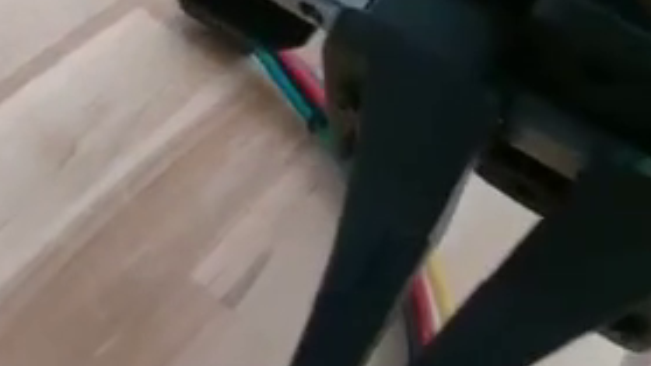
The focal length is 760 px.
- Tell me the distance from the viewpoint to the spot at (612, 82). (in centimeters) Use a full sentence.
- In this image, the depth of the spot at (612, 82) is roughly 13.0 centimeters.
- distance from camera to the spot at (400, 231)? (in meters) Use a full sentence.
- In camera coordinates, the spot at (400, 231) has a depth of 0.128 meters.
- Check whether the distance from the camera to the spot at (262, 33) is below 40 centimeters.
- Yes.
